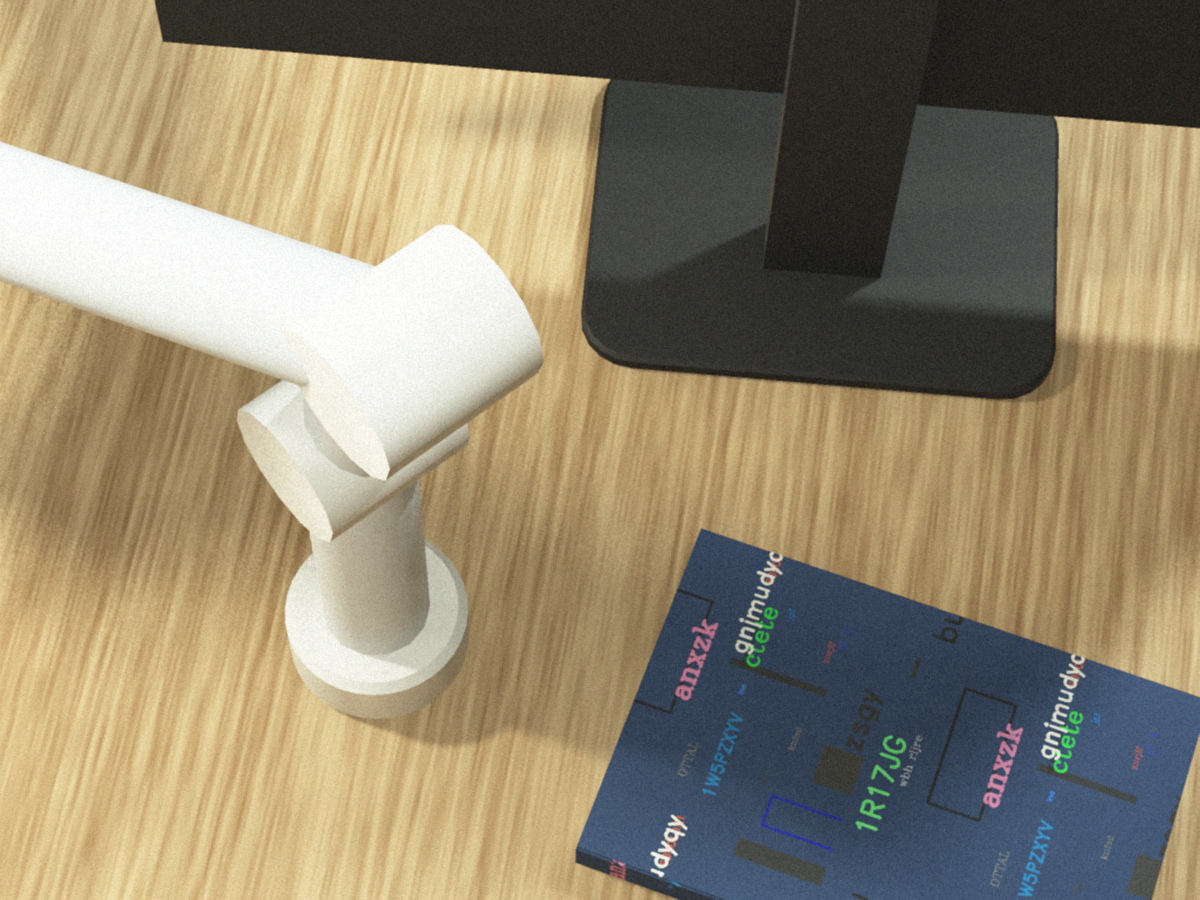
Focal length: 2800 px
So how far away from us is the spot at pixel column 33, row 554 in this picture? Reply in plain English.
Answer: Estimated at 1.24 m.
How far does the spot at pixel column 1037, row 645 lie from the point of view of this shot? Reply in plain English.
Answer: 1.21 m or so.
From the viewpoint of this shot, is the monitor at pixel column 844, row 135 under 0.5 m away?
Answer: No
